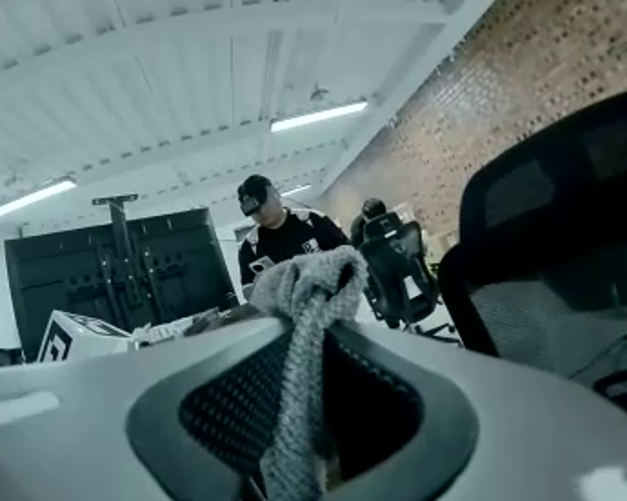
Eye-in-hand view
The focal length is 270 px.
### Report the depth value at the spot at pixel (144, 88).
[A] 1.83 m
[B] 3.74 m
[A] 1.83 m

### Under 0.8 m from the camera, the spot at pixel (306, 15)?
[A] No
[B] Yes
[A] No

### quick check: the spot at pixel (557, 271) or the spot at pixel (380, 29) closer to cam?
[A] the spot at pixel (380, 29)
[B] the spot at pixel (557, 271)
[B] the spot at pixel (557, 271)

### i need the depth for the spot at pixel (435, 166)
[A] 1.75 m
[B] 3.05 m
[C] 5.32 m
[D] 9.29 m
[B] 3.05 m

### What's the depth of the spot at pixel (249, 191) in this frame?
[A] 1.23 m
[B] 2.42 m
[A] 1.23 m

### Using depth, how far is the spot at pixel (380, 29) from the spot at pixel (435, 166)?
[A] 3.74 m
[B] 1.71 m
[C] 2.53 m
[B] 1.71 m

